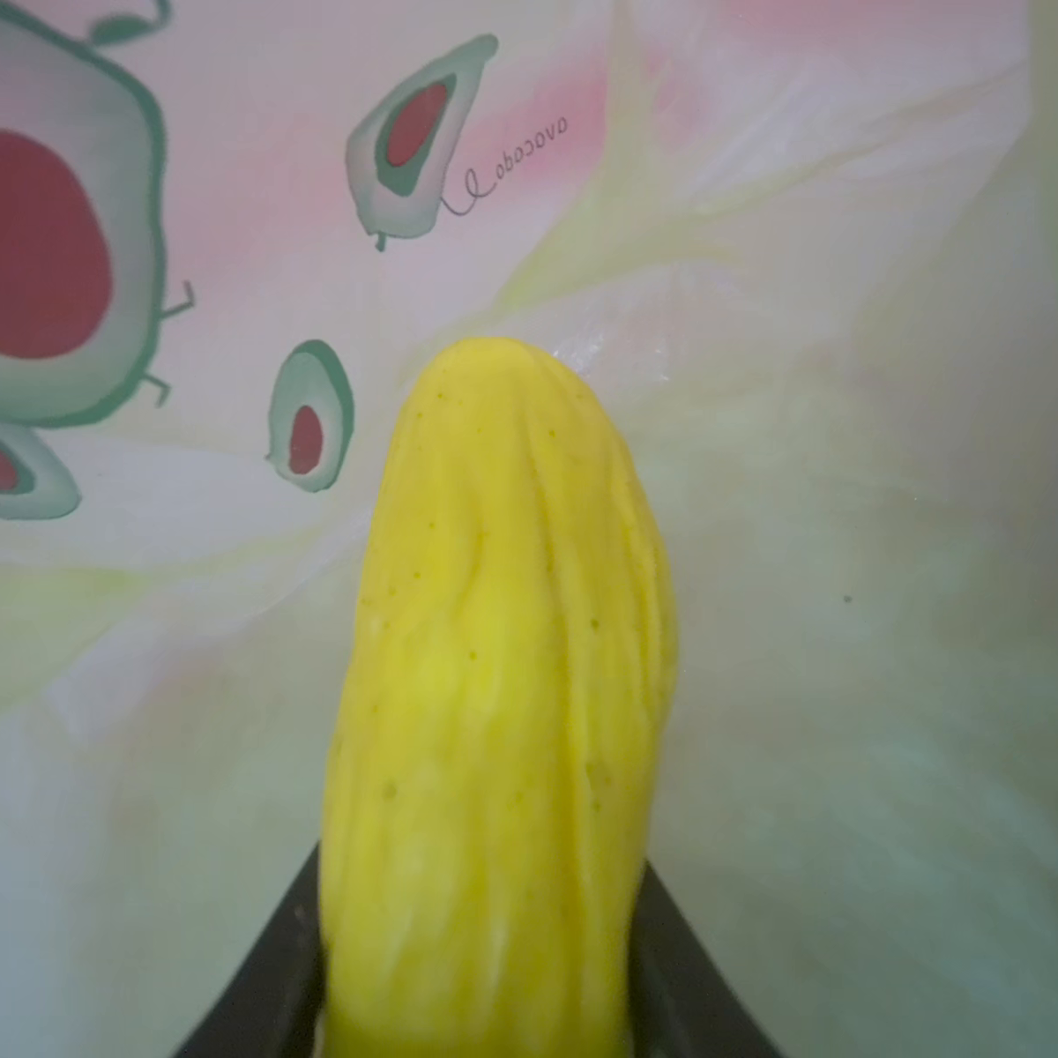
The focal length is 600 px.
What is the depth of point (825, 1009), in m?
0.118
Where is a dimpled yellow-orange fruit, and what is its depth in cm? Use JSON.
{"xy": [512, 655], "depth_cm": 7.1}
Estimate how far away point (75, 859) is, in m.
0.205
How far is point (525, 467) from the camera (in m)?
0.084
